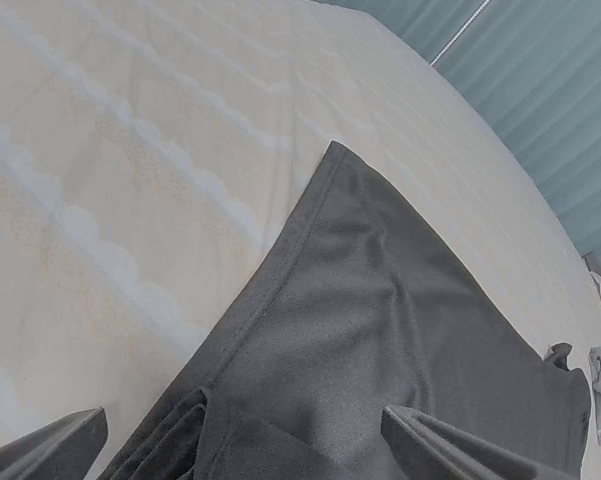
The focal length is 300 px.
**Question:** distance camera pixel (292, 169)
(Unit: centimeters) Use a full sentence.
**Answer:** The estimated depth of pixel (292, 169) from the camera is 22.2 cm.

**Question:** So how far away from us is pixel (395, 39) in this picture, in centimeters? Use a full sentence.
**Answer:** Pixel (395, 39) lies at roughly 99.2 cm from the camera.

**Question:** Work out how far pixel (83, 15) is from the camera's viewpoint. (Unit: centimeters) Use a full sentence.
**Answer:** Along the camera's viewing axis, pixel (83, 15) is 20.1 cm out.

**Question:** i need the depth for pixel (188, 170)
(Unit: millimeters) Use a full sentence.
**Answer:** Relative to the camera, pixel (188, 170) sits at a depth of 174 mm.

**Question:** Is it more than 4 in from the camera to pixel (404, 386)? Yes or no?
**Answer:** Yes.

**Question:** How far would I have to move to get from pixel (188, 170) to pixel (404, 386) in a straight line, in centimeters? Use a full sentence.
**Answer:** distance from pixel (188, 170) to pixel (404, 386) is roughly 18.9 cm

